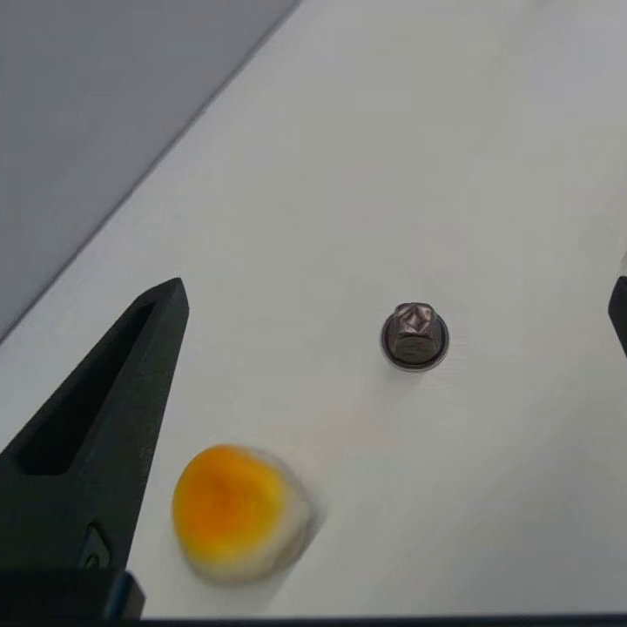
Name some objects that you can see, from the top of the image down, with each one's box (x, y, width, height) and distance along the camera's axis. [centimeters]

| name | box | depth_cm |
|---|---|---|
| brown metal hex bolt | [381, 302, 67, 69] | 27.7 |
| orange and white bun | [172, 445, 141, 138] | 24.1 |

